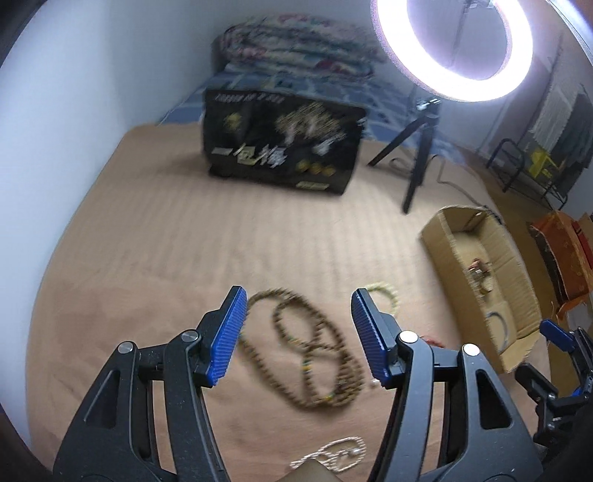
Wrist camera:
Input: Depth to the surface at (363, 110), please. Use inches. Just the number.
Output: 10.6
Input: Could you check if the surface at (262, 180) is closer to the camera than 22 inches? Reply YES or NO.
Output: YES
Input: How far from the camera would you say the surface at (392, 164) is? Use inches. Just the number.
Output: 18.1
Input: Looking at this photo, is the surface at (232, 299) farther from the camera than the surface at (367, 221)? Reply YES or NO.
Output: NO
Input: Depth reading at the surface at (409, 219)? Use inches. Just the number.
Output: 14.2
